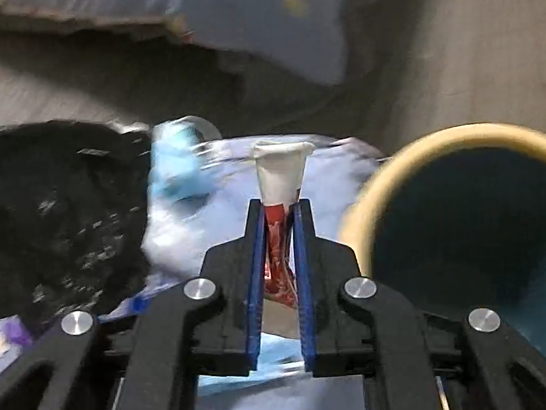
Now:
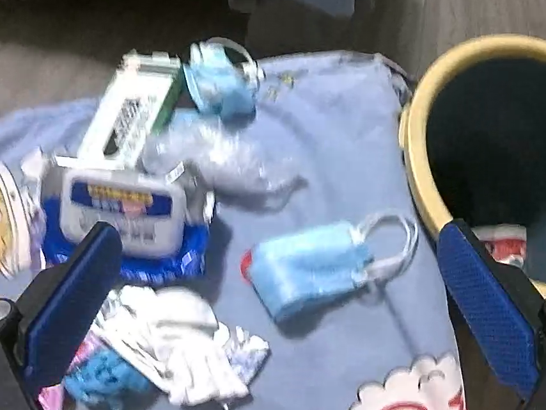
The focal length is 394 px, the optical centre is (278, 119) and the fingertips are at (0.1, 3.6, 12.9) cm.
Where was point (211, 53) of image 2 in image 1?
[177, 134]
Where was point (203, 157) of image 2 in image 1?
[151, 240]
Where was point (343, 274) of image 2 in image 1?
[260, 367]
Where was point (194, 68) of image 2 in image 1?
[159, 146]
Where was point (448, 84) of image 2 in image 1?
[408, 179]
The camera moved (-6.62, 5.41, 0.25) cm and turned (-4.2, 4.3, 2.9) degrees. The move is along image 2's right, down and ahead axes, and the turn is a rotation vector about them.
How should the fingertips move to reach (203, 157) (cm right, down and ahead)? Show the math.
Match in image 1: (151, 240)
Lens distortion: too large to triangulate
Depth by eye ≈ 29.9 cm
Right of the camera = (x - centre x) · depth / focal length = (203 - 278) · 29.9 / 394 = -5.7 cm
Down from the camera = (y - centre y) · depth / focal length = (157 - 119) · 29.9 / 394 = 2.9 cm
From the fingertips = (right, down, depth) - fingertips = (-5.7, 2.9, 29.9) - (0.1, 3.6, 12.9) = (-5.8, -0.7, 17.0) cm
Between the fingers? no
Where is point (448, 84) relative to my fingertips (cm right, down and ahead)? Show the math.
Match in image 1: (408, 179)
Lens distortion: too large to triangulate
Depth by eye ≈ 33.1 cm
Right of the camera ≈ 15.3 cm
Down from the camera ≈ -3.1 cm
From the fingertips = (right, down, depth) - fingertips = (15.3, -3.1, 33.1) - (0.1, 3.6, 12.9) = (15.2, -6.7, 20.2) cm
Between the fingers? no
